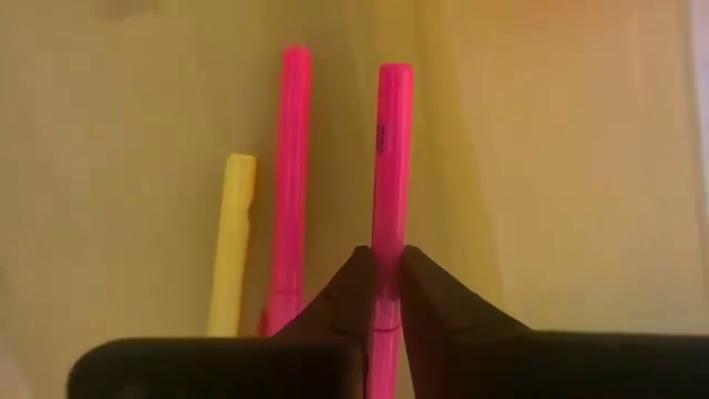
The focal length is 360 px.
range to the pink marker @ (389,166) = 96 millimeters
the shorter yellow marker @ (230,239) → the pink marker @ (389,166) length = 54 millimeters
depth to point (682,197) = 154 millimeters
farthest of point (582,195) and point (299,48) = point (582,195)
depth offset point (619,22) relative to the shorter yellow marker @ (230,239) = 24 millimeters
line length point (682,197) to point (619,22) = 81 millimeters
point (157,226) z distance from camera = 114 millimeters
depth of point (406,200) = 99 millimeters
